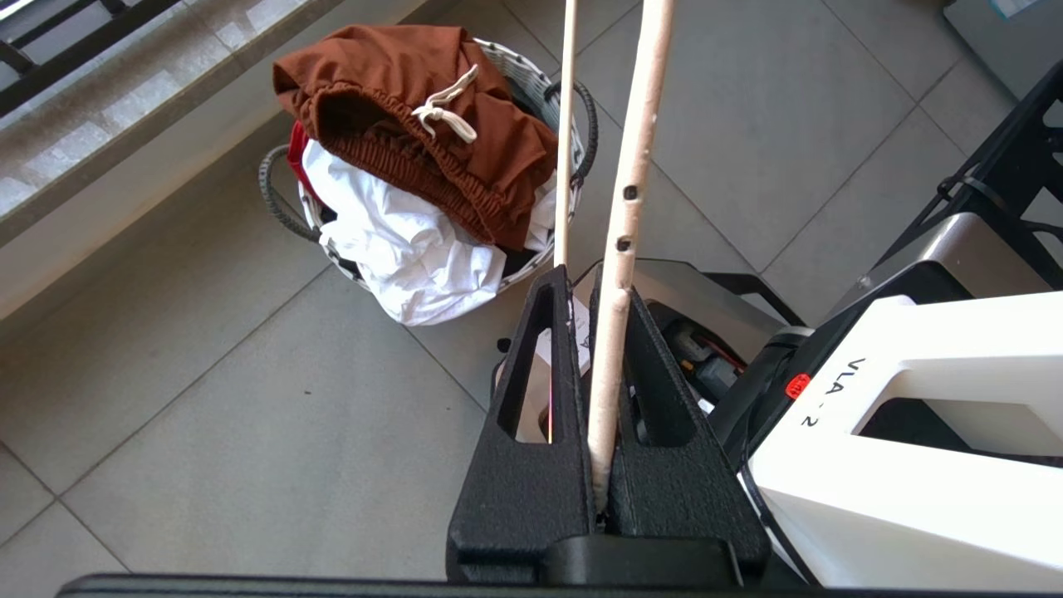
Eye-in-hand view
### 0.4 metres: is the rust-brown garment wider than that?
no

### I want the one farther from the camera, the laundry basket or the rust-brown garment.
the laundry basket

